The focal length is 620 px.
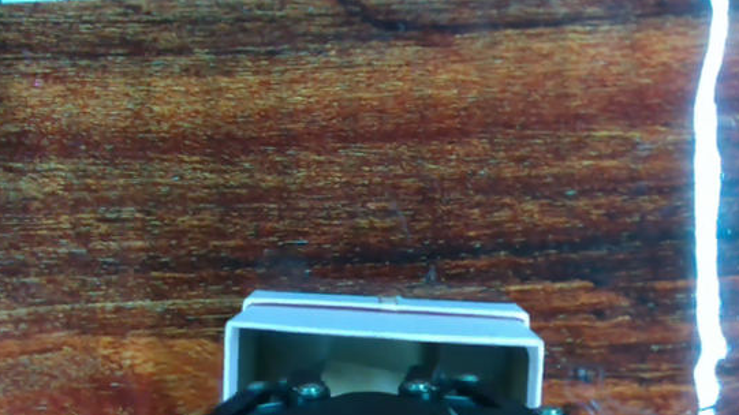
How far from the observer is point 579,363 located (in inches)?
14.21

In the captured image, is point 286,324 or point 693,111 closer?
point 286,324

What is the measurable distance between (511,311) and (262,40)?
20.6cm

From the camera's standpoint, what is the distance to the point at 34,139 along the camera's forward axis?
1.176ft

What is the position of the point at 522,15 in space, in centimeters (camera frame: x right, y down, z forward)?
(8.7, -10.9, 35.4)

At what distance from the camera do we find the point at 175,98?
357mm

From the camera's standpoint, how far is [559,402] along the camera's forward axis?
361mm

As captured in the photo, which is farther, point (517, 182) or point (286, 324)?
point (517, 182)

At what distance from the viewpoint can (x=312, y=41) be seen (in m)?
0.35

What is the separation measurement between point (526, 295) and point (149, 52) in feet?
0.85

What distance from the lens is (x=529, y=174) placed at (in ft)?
1.17

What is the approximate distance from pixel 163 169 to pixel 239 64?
75mm

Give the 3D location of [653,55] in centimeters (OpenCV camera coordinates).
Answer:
(16.1, -8.6, 35.4)

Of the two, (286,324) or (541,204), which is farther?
(541,204)

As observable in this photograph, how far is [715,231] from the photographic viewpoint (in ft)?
1.17

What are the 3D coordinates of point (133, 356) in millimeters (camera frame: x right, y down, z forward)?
(-139, 88, 362)

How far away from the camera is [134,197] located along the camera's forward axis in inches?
14.14

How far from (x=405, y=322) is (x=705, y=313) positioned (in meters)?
0.18

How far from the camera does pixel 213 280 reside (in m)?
0.36

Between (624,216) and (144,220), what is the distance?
0.28 m

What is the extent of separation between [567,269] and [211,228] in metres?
0.21
